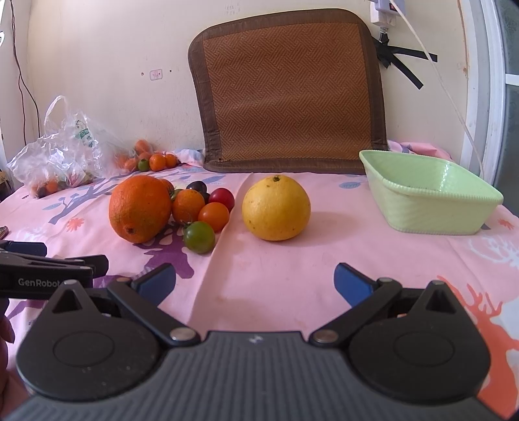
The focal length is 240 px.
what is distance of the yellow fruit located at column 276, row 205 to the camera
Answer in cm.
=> 20.2 cm
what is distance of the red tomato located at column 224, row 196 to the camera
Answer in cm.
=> 26.9 cm
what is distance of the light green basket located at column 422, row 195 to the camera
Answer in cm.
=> 17.8 cm
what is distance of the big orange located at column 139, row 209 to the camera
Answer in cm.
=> 20.5 cm
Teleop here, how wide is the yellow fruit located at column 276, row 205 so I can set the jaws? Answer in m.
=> 0.061 m
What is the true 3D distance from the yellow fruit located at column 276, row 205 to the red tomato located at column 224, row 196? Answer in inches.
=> 3.4 in
